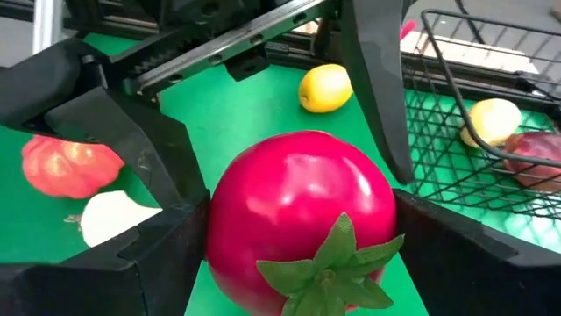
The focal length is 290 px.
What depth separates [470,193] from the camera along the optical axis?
32.2 cm

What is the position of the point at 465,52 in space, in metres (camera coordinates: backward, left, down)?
(-0.514, -0.337, -0.189)

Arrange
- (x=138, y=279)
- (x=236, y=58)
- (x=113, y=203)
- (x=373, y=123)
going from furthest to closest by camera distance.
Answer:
(x=113, y=203) → (x=236, y=58) → (x=373, y=123) → (x=138, y=279)

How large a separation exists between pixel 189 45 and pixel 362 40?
7.2 cm

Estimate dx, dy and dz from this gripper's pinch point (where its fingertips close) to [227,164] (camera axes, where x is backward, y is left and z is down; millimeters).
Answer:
(-207, 67, -10)

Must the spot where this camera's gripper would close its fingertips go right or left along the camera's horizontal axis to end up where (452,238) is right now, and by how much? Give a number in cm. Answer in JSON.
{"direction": "right", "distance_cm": 3.4}

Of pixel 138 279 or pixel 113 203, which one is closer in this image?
pixel 138 279

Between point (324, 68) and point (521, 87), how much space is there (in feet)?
1.188

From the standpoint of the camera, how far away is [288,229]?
0.085 meters

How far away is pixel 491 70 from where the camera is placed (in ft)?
1.564

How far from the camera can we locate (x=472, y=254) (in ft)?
0.219

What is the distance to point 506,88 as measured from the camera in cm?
46.5

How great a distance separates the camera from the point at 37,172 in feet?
0.746

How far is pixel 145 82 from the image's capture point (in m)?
0.127

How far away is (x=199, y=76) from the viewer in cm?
39.5

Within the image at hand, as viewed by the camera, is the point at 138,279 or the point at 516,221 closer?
the point at 138,279

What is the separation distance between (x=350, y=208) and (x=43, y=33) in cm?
44.6

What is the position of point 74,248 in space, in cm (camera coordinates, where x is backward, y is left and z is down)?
(-24.3, 17.5, 7.9)

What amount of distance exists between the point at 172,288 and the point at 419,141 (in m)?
0.374

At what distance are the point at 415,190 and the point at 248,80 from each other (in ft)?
0.853

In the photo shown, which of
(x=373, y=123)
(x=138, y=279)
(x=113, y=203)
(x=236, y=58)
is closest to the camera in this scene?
(x=138, y=279)

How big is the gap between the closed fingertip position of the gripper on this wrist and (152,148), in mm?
64

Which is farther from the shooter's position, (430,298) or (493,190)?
(493,190)

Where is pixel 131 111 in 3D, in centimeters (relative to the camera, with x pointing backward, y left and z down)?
(-11.2, 5.8, -1.8)

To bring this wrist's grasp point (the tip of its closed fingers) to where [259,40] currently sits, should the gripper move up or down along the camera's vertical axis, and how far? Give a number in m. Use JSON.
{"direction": "up", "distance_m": 0.069}

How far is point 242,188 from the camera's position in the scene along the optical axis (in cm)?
9.2

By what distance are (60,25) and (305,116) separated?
336 millimetres
